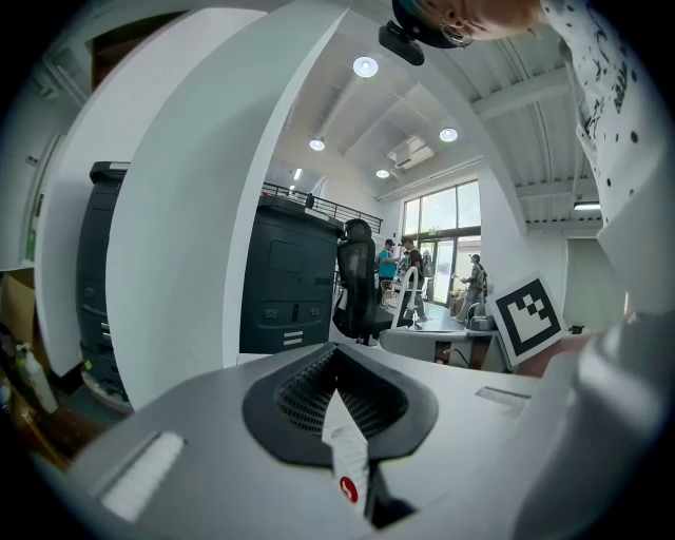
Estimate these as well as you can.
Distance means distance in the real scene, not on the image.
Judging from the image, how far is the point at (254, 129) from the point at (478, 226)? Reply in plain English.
About 564cm, straight-line.
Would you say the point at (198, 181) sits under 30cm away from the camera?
yep
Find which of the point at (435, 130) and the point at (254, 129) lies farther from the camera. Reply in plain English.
The point at (435, 130), I'd say.
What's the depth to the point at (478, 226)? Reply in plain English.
Depth: 372cm.
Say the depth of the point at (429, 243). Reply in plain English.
533cm.
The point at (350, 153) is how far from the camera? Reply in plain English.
Approximately 519cm.
